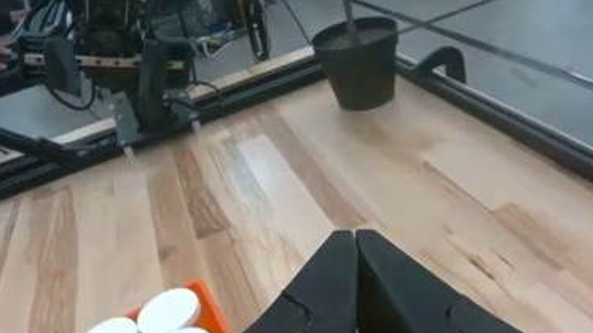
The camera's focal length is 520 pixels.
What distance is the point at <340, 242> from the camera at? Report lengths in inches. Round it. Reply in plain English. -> It's roughly 4 inches from the lens.
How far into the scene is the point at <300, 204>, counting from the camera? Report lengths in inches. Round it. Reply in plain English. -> Somewhere near 22 inches.
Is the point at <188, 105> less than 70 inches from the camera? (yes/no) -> Yes.
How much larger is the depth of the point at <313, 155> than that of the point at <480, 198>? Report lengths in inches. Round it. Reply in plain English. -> 6 inches, approximately.
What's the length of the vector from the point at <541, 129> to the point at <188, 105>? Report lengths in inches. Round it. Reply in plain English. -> About 19 inches.
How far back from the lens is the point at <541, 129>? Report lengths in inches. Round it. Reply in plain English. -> That's 21 inches.
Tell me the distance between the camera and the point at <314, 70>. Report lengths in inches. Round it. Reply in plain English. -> Estimated at 33 inches.
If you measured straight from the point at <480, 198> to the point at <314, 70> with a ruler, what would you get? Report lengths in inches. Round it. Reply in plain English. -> Straight line: 16 inches.
